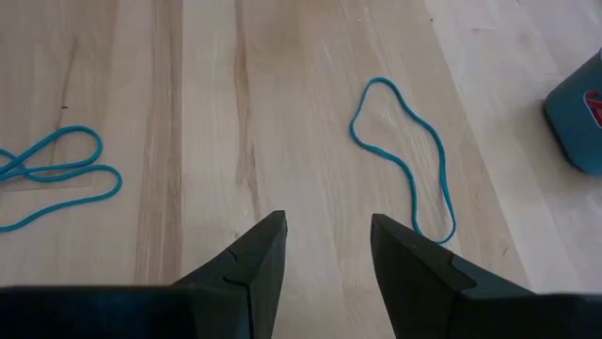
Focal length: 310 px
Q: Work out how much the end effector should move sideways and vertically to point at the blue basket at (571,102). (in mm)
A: right 220 mm, up 21 mm
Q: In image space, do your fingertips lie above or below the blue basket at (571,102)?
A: below
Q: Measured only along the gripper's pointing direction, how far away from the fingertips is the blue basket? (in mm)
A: around 169 mm
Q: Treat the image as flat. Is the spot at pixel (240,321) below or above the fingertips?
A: below
